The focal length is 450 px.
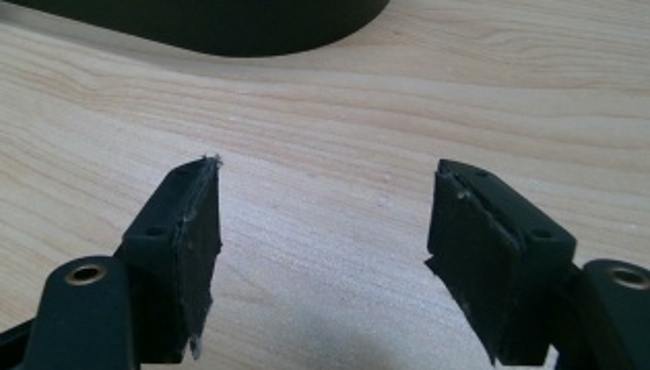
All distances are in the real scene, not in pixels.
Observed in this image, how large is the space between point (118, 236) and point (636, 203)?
179 millimetres

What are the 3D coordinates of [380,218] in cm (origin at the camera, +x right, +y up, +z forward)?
(1.9, -1.1, 15.6)

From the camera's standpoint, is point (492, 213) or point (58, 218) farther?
point (58, 218)

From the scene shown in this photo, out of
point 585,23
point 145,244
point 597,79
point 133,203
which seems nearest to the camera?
point 145,244

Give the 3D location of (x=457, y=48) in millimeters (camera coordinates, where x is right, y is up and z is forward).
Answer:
(60, 62, 209)

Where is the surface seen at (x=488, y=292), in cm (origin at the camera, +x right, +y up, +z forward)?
(2.9, -1.9, 8.2)

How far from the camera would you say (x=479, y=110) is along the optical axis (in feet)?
0.614

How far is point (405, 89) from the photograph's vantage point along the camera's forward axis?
19.2 cm

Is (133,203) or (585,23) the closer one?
(133,203)

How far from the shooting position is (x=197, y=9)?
0.180 m

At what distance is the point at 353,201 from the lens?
0.521 feet

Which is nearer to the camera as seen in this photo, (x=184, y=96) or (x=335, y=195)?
(x=335, y=195)

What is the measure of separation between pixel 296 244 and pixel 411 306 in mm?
41

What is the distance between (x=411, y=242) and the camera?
5.95 inches

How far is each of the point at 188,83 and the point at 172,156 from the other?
3.9 cm

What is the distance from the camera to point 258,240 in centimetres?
14.8

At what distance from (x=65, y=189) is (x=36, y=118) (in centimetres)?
4.1

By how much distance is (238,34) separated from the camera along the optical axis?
18.7 cm

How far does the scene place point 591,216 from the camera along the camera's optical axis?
0.161m

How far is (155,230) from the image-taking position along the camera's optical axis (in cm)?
7.2

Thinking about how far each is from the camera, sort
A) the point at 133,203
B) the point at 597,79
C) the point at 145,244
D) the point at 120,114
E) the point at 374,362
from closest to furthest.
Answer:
the point at 145,244, the point at 374,362, the point at 133,203, the point at 120,114, the point at 597,79

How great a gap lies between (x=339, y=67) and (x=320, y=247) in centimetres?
8.8

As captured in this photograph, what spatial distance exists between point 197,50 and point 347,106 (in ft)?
0.245
